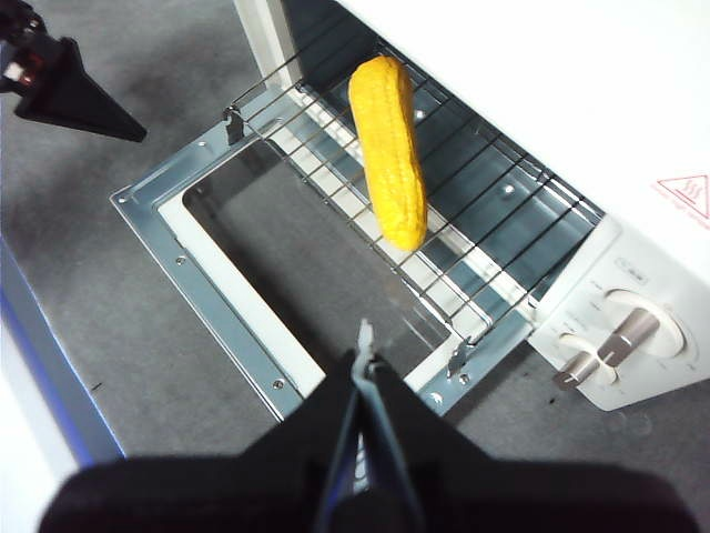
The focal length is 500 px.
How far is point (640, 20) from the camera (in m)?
0.213
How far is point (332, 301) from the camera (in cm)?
38.5
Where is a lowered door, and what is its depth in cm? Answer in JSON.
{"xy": [201, 279], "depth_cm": 35.6}
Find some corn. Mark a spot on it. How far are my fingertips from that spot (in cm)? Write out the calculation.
Where the fingertips would meet: pixel (363, 361), depth ≈ 13.4 cm
Corn: pixel (391, 150), depth ≈ 30.0 cm
Forward = object depth − fingertip depth = 30.0 − 13.4 = 16.6 cm
Right of the fingertips ≈ 1.6 cm
Down from the fingertips ≈ -9.5 cm
Total distance = √(forward² + right² + down²) = √(16.6² + 1.6² + (-9.5)²) = 19.2 cm
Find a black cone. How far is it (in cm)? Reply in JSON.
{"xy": [72, 93], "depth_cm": 33.2}
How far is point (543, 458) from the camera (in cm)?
33.3
